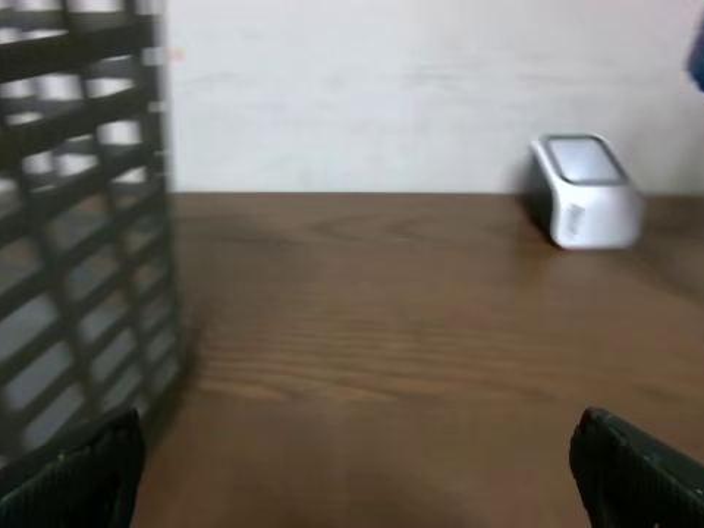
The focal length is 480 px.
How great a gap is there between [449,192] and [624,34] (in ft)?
0.841

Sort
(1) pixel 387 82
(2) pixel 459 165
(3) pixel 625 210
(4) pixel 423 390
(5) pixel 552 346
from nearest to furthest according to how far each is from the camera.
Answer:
1. (4) pixel 423 390
2. (5) pixel 552 346
3. (3) pixel 625 210
4. (1) pixel 387 82
5. (2) pixel 459 165

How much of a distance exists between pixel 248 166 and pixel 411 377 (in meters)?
0.379

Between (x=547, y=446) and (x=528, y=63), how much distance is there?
0.428 metres

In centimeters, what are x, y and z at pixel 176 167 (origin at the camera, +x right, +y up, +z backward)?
(-22.2, 12.2, -60.5)

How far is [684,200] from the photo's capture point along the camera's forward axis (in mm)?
603

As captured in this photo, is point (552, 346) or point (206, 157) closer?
point (552, 346)

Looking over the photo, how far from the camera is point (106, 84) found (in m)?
0.174

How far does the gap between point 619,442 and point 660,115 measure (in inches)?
24.51

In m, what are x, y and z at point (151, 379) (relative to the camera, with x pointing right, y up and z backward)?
(-0.105, -0.060, -0.249)

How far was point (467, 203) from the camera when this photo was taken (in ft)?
1.931

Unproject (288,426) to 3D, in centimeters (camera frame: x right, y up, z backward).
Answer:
(-4.0, -10.1, -29.6)

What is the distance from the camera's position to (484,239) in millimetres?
507

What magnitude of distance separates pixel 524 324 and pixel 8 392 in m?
0.341

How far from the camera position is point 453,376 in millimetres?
335

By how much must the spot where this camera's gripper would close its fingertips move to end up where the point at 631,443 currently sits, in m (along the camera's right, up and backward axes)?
(0.045, 0.005, 0.020)

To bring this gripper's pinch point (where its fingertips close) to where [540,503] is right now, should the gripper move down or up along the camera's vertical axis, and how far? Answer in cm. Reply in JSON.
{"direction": "down", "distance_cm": 9.5}

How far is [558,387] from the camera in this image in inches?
12.84

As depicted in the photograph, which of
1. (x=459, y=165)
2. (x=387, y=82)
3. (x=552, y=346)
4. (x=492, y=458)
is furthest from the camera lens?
(x=459, y=165)

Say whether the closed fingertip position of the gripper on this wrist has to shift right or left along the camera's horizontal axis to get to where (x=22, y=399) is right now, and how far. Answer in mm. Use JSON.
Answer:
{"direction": "left", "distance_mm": 113}

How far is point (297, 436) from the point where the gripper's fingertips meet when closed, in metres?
0.210

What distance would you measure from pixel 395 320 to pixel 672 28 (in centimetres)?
45.8

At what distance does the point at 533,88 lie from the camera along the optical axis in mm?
549

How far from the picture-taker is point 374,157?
0.593 meters

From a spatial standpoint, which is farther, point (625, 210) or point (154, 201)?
point (625, 210)

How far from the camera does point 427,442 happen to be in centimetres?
28.7

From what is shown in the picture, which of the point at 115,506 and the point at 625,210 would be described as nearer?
the point at 115,506
